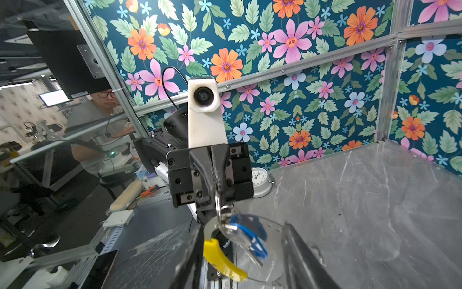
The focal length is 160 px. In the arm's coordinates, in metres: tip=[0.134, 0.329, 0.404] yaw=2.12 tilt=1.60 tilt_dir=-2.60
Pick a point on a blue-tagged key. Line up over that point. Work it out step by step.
Blue-tagged key: at (249, 240)
Going straight down, the gripper lands at: (246, 250)
Offset right in the picture ≈ 0.003 m
Offset up in the picture ≈ 0.004 m
Picture right, in the arm's axes = (cos(yaw), sin(yaw)) = (cos(2.12), sin(2.12)) = (-0.522, 0.853)
Picture up, in the arm's axes = (-sin(yaw), cos(yaw)) = (-0.853, -0.522)
Move = offset right × picture right + offset up × picture up = 0.003 × (-0.522, 0.853) + 0.004 × (-0.853, -0.522) = (-0.005, 0.000) m
Goal = tip + move = (0.134, 0.329) + (-0.005, 0.000) = (0.129, 0.329) m
Distance to move = √((-0.005)² + 0.000²) = 0.005 m
Lined up already (within 0.02 m)? 0.005 < 0.02, so yes
